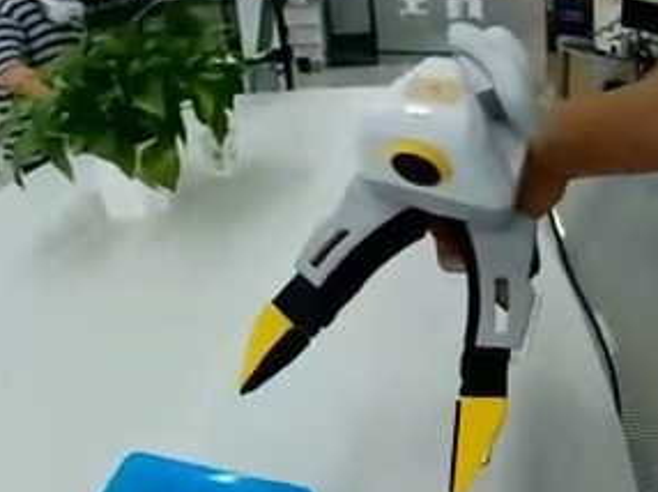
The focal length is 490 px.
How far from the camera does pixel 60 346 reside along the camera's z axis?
0.447 metres

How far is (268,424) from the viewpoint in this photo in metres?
0.353

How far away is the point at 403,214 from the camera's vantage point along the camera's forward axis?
0.245 meters

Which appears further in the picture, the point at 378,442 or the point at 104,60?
the point at 104,60

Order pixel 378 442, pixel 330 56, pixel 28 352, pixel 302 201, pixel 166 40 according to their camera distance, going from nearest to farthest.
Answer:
pixel 378 442
pixel 28 352
pixel 166 40
pixel 302 201
pixel 330 56

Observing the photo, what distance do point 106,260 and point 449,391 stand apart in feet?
1.573

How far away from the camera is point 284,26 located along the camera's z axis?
2.006 metres

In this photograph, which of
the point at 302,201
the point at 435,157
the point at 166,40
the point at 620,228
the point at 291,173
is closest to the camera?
the point at 435,157

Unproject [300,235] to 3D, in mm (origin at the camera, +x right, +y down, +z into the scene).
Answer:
(-38, -14, 650)

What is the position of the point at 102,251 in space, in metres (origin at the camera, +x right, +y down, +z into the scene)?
(-0.324, 0.004, 0.645)

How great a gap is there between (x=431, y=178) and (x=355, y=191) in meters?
0.060

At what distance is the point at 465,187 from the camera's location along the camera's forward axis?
0.199 meters

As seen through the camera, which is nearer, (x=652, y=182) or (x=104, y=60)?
(x=652, y=182)

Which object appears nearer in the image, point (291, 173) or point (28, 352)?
point (28, 352)

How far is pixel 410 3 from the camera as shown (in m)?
5.498

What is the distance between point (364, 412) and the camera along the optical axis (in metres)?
0.362

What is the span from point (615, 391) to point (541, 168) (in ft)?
0.796

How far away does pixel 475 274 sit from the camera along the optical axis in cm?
22.4

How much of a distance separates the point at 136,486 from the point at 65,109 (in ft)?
1.836

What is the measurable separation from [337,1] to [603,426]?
20.264 ft

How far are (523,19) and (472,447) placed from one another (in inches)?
248.56

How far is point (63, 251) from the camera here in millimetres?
659

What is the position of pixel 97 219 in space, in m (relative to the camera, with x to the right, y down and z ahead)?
(-0.392, -0.052, 0.764)
